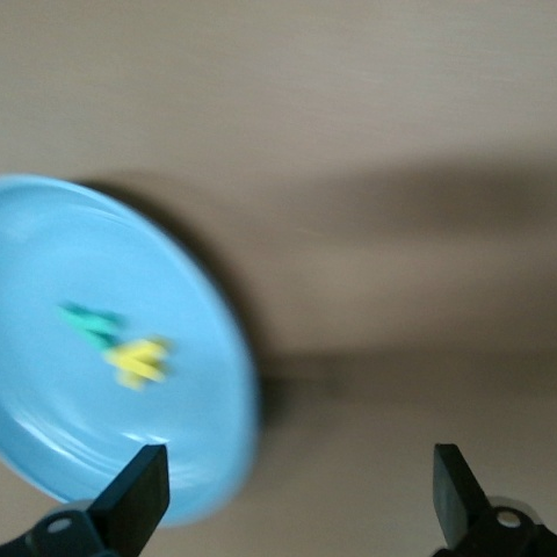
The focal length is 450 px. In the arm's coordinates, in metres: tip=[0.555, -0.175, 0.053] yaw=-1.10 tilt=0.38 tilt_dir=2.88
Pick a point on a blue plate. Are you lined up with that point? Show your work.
Blue plate: at (44, 244)
Where the gripper would land: (341, 367)
Offset right in the picture ~ -0.156 m
Offset up in the picture ~ 0.056 m
Picture right, in the arm's axes = (cos(yaw), sin(yaw)) = (cos(-1.10), sin(-1.10)) = (0.454, -0.891)
Picture up, in the arm's axes = (-sin(yaw), cos(yaw)) = (0.891, 0.454)
Move = offset right * picture right + offset up * picture up = -0.156 * (0.454, -0.891) + 0.056 * (0.891, 0.454) = (-0.021, 0.164) m
Target = tip + move = (0.555, -0.175) + (-0.021, 0.164) = (0.534, -0.011) m
Length of the move = sqrt((-0.021)**2 + 0.164**2) = 0.165 m
Lined up (within 0.02 m)? 0.165 >= 0.02, so no
